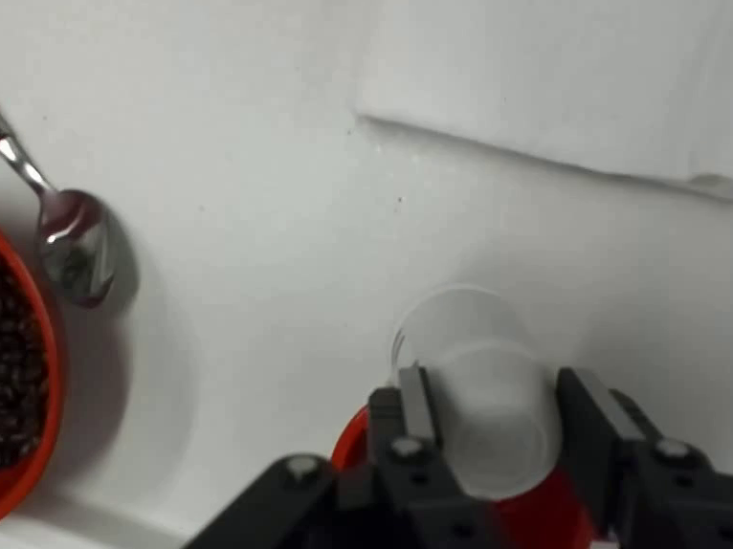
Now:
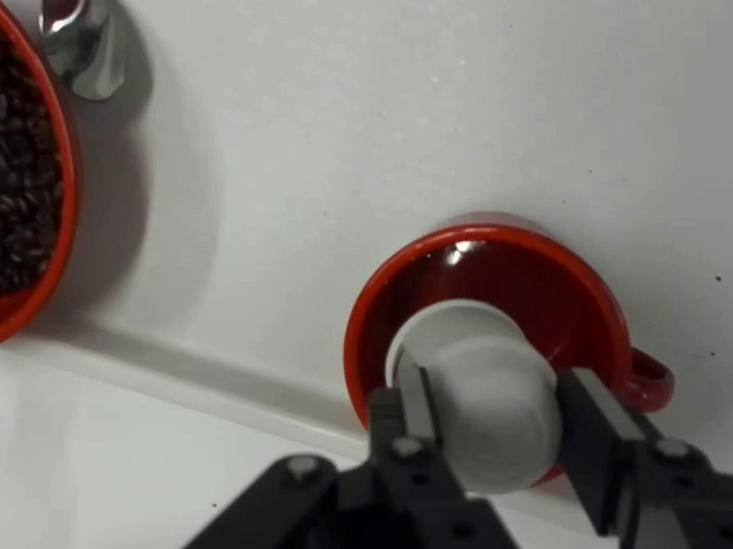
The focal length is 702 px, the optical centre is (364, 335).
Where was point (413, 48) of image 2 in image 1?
[377, 271]
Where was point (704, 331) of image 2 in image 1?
hidden
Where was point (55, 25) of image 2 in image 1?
[50, 237]
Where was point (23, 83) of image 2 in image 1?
[17, 291]
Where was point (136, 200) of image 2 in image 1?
[117, 386]
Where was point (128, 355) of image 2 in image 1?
[101, 532]
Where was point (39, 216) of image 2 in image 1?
[24, 404]
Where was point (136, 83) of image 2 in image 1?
[123, 284]
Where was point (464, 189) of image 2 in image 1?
hidden
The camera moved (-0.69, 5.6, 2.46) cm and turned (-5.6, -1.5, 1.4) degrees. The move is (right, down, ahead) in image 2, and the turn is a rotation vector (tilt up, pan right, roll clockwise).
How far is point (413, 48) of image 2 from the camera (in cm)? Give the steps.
Match in image 1: (377, 271)
Lens distortion: small
With the camera's turn undone = (377, 271) rotated by (5.6, 1.5, -1.4) degrees = (393, 200)
Parallax in y = 200 − 48 = 152 px
Pixels from centre = 200 − 335 = -135 px
Depth = (focal length × move down − pixels from centre × move ahead) / parallax = (702 × 5.6 − (-135) × 2.46) / 152 = (3931.2 − (-332.1)) / 152 = 4263.3 / 152 = 28.0 cm
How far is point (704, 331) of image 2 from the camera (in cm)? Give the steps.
Match in image 1: hidden, so can't triangulate
Depth by eye ≈ 28.9 cm
